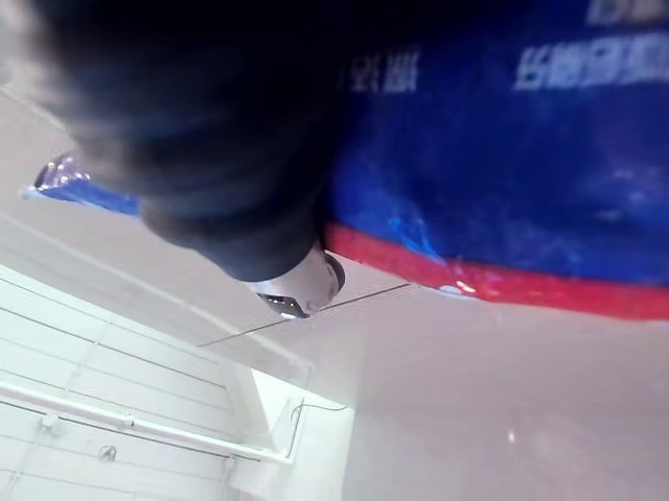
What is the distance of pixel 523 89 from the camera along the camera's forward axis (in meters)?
0.05

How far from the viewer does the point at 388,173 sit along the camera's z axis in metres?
0.07

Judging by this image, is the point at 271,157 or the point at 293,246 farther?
the point at 293,246

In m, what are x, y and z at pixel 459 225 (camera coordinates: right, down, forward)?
(0.026, -0.007, 0.062)

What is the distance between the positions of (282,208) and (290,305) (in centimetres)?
4.7

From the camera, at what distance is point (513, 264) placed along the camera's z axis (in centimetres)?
6.0

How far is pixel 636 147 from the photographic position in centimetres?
4.2

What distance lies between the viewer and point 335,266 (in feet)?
0.35

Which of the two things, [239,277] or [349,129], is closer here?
[349,129]

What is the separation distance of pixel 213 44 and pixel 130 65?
1.2 centimetres

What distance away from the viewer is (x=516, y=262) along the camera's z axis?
60 mm

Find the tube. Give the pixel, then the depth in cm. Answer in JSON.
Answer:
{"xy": [502, 158], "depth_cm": 5.2}

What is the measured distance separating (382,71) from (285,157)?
22 millimetres

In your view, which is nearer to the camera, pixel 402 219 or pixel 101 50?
pixel 101 50

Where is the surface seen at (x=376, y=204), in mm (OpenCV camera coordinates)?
(11, -13, 70)

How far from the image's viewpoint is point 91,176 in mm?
65

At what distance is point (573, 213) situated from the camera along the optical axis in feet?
0.17

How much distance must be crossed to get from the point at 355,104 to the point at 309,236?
0.03 meters
